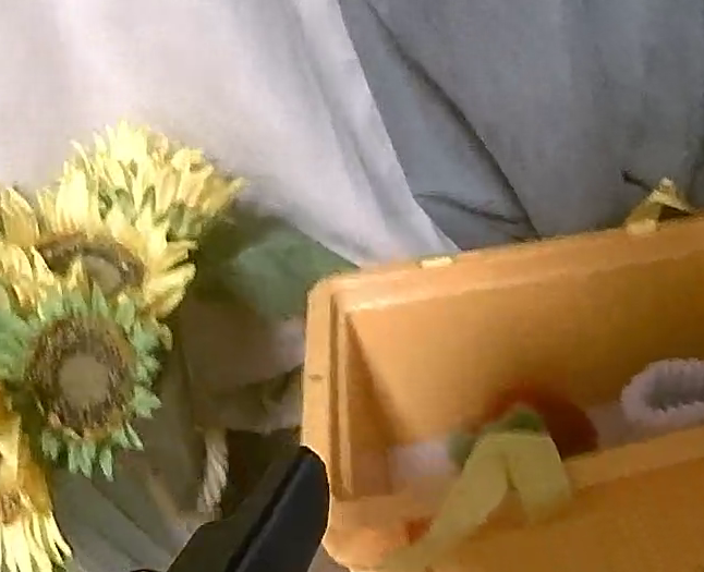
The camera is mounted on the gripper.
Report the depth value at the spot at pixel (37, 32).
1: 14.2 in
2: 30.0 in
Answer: 1
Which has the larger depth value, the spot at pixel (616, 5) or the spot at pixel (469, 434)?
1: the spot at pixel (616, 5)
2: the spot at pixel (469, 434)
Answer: 2
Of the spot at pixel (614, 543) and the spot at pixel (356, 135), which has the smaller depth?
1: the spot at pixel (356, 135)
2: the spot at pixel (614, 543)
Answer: 2
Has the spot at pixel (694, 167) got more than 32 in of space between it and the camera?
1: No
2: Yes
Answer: 1
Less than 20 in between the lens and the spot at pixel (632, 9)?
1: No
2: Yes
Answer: 2
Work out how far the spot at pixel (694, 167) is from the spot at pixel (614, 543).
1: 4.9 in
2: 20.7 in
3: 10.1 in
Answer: 3
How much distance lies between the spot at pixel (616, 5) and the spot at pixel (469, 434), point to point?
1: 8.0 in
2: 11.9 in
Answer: 2
